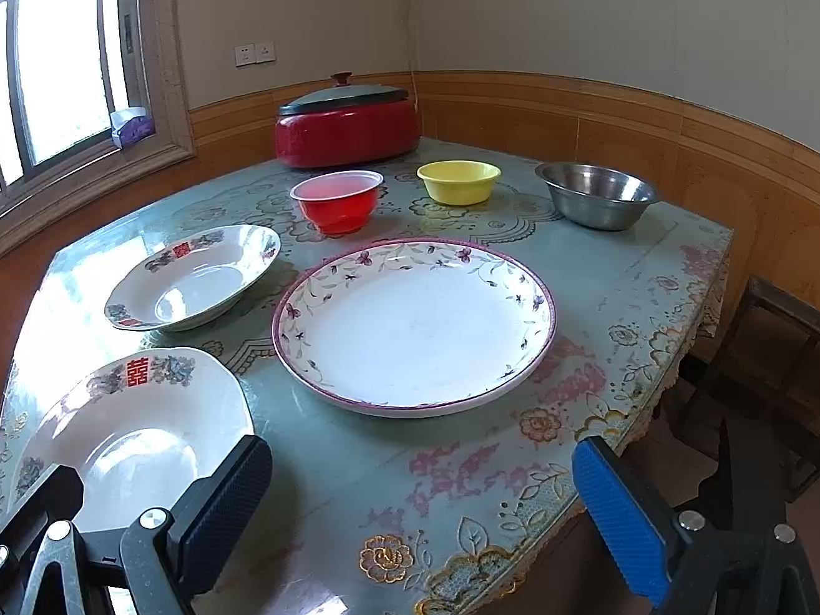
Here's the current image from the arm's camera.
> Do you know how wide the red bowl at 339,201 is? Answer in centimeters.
About 9.4cm, judging by the image.
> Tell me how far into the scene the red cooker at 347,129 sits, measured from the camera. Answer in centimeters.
That's 67.2cm.
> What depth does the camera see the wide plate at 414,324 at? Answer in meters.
About 0.296m.
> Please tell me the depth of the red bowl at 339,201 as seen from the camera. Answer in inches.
Looks like 16.1in.
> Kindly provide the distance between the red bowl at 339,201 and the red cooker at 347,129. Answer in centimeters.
Looks like 36.2cm.
